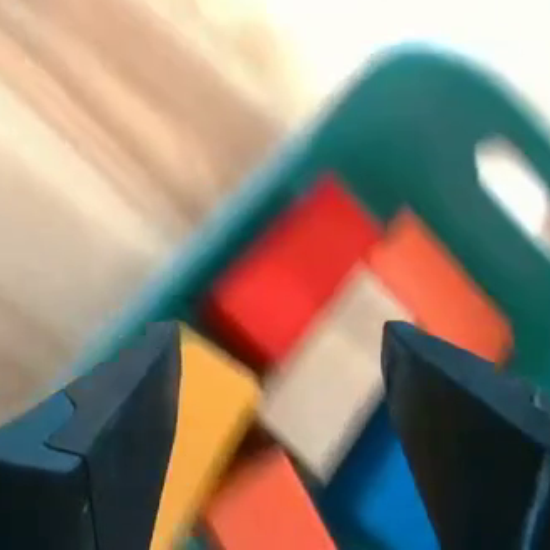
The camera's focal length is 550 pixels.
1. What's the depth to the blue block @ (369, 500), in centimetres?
16.8 centimetres
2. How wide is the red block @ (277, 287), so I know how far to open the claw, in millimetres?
29 millimetres
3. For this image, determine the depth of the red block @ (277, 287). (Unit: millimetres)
166 millimetres
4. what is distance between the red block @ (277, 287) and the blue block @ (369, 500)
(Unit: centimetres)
7.2 centimetres
